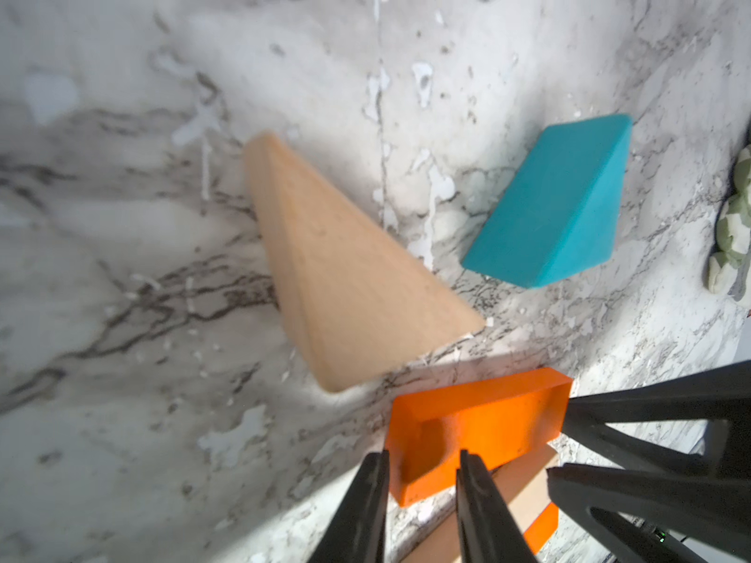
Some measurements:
Would the hand remain short of the teal triangle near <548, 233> following a 2 inches forward move along its axis? Return a boolean.
false
Looking at the image, does the long orange bar near <498, 417> sit to the right of the end effector? Return a boolean.
true
In this picture, the teal triangle is left of the gripper or right?
right
